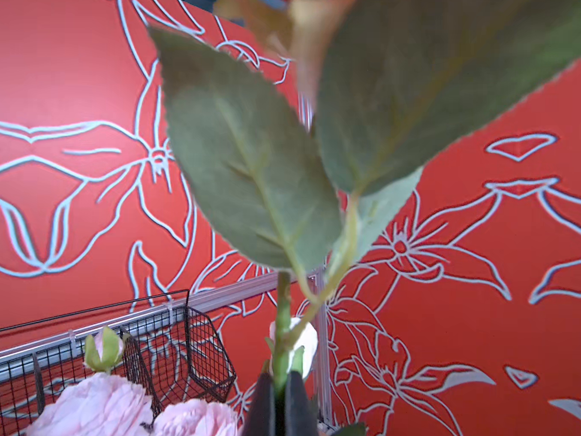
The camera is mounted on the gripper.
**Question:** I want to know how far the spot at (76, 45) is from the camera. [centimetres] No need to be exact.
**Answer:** 43

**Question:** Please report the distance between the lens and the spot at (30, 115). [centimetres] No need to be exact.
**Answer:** 39

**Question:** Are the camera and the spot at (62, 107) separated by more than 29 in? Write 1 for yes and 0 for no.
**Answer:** 0

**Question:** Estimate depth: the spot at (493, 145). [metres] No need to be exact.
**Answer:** 0.51

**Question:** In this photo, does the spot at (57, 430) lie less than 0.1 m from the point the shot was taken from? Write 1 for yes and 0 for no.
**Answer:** 0

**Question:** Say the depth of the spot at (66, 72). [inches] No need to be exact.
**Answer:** 17

